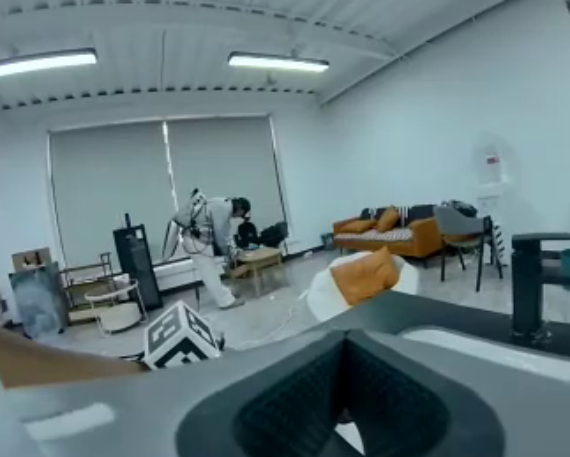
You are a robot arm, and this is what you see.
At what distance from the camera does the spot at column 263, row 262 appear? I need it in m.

3.2

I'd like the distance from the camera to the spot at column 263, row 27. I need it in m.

2.2

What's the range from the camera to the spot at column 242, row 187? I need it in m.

4.5

